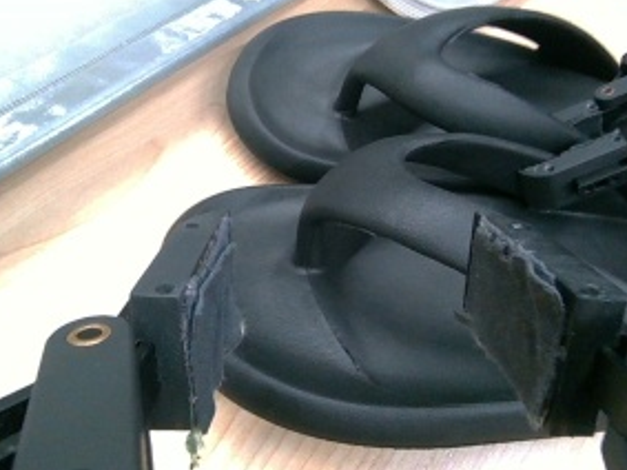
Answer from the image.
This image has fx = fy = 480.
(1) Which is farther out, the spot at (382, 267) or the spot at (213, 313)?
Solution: The spot at (382, 267)
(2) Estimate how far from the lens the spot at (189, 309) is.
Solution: Approx. 2.9 inches
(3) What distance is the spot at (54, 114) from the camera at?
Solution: Approx. 8.4 inches
